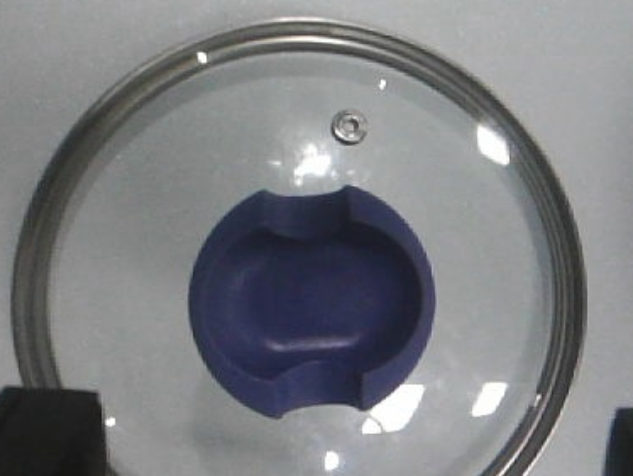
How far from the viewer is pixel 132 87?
26.6cm

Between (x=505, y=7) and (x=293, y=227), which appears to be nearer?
(x=293, y=227)

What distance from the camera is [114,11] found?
0.885 ft

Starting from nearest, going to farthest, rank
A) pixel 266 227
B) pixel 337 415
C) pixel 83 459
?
pixel 83 459, pixel 266 227, pixel 337 415

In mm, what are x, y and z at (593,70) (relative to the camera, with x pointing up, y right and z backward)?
(55, 91, -272)

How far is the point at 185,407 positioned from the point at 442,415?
0.08 m

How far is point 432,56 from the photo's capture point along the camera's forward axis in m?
0.27

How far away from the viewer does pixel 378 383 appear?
0.21 meters

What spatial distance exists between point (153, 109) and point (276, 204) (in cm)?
7.8

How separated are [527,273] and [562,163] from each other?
3.8cm

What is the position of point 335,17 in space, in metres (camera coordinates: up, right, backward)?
(0.071, 0.006, -0.271)

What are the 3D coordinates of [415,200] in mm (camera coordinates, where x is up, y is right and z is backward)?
(12, 32, -268)

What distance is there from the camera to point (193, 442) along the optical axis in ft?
0.86

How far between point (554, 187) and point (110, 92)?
143 mm

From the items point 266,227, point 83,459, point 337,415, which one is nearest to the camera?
point 83,459

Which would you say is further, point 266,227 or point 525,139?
point 525,139

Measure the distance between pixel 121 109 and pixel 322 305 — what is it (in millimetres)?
98

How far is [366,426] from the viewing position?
0.864ft

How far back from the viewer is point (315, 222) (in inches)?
8.40

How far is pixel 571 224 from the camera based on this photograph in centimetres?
26.1

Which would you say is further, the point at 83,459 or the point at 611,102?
the point at 611,102

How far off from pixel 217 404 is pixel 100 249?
0.06 metres

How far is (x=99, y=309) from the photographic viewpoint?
0.26 meters
